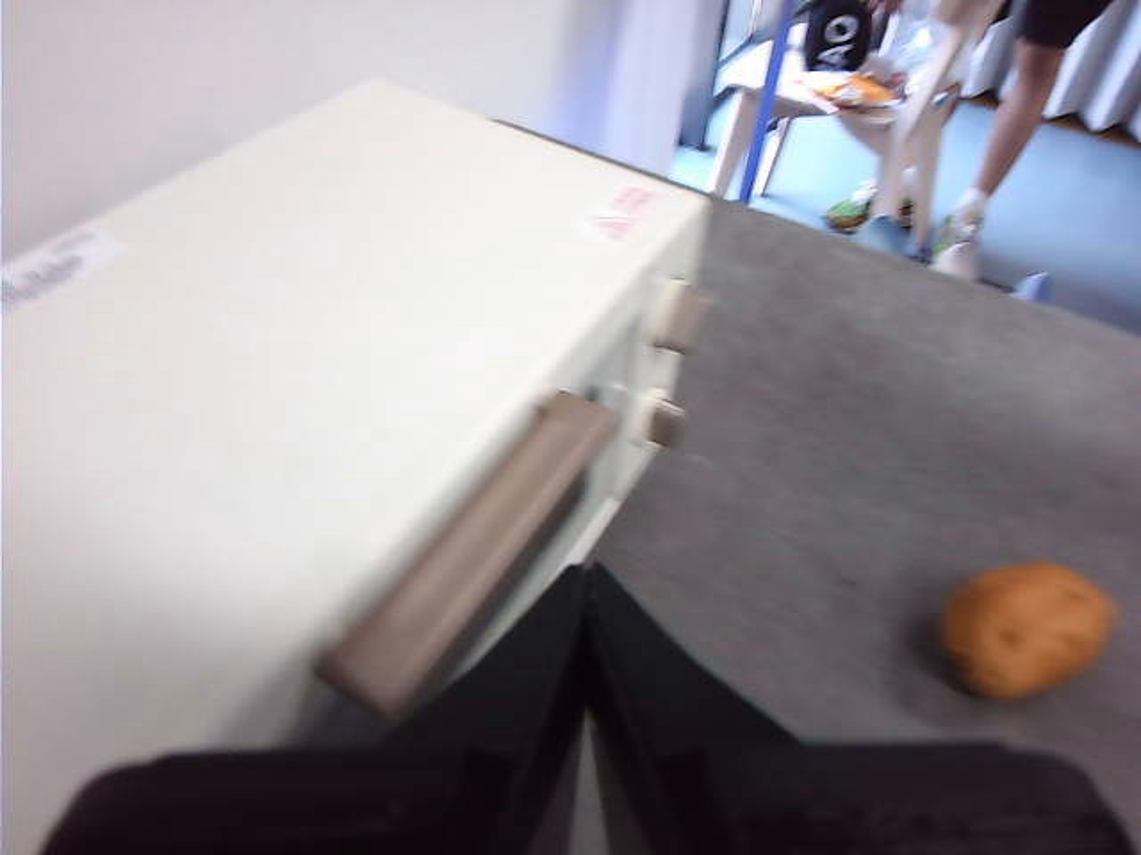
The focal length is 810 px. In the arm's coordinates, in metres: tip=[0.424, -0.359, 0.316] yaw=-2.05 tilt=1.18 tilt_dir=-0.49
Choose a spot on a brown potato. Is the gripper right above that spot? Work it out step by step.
Brown potato: at (1024, 624)
Spot straight below the gripper: (576, 849)
Error right in the picture ≈ 0.228 m
Error up in the picture ≈ 0.164 m
Picture right, in the arm's axes = (cos(yaw), sin(yaw)) = (cos(-2.05), sin(-2.05)) = (-0.461, -0.887)
Picture up, in the arm's axes = (-sin(yaw), cos(yaw)) = (0.887, -0.461)
Move = error right × picture right + error up × picture up = 0.228 × (-0.461, -0.887) + 0.164 × (0.887, -0.461) = (0.040, -0.278) m
Target = tip + move = (0.424, -0.359) + (0.040, -0.278) = (0.464, -0.637) m
Distance to move = √(0.040² + (-0.278)²) = 0.281 m
Lined up (within 0.02 m)? 0.281 ≥ 0.02, so no
